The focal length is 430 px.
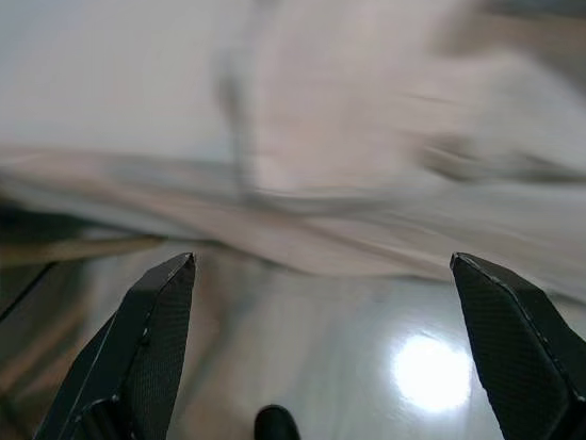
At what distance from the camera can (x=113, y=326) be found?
0.079 metres

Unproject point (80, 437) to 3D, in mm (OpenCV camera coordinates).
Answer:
(-31, 32, 64)

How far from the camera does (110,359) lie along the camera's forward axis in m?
0.072

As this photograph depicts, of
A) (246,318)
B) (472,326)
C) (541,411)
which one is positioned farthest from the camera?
(246,318)

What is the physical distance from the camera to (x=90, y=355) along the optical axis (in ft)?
0.241

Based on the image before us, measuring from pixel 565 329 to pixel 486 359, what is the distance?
0.070ft

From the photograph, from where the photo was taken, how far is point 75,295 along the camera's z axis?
78.8 cm

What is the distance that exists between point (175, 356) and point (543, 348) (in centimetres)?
6.9

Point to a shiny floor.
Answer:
(416,365)

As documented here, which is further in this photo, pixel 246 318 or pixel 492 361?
pixel 246 318

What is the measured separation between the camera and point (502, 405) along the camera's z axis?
0.087 m

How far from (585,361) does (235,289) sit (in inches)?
29.47

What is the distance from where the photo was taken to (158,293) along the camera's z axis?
0.286 ft

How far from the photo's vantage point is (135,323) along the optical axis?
0.258 feet

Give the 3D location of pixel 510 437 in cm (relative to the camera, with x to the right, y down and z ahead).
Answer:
(4.2, 4.2, 8.4)

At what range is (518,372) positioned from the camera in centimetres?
8.1
